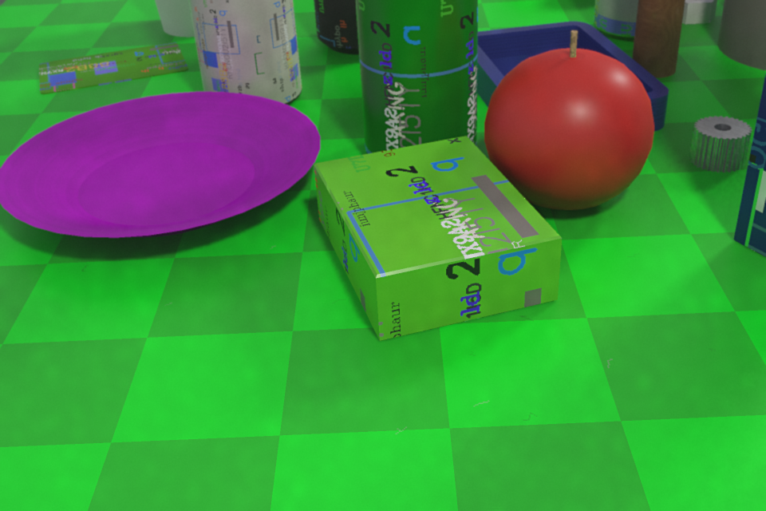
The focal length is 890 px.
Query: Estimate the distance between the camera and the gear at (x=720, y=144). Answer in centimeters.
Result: 39.1 centimeters
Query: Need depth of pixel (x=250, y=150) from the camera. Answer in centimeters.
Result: 42.6 centimeters
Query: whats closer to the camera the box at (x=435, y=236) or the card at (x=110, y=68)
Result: the box
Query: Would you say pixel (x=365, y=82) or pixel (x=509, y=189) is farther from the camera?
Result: pixel (x=365, y=82)
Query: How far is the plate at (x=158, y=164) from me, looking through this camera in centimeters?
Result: 42.2 centimeters
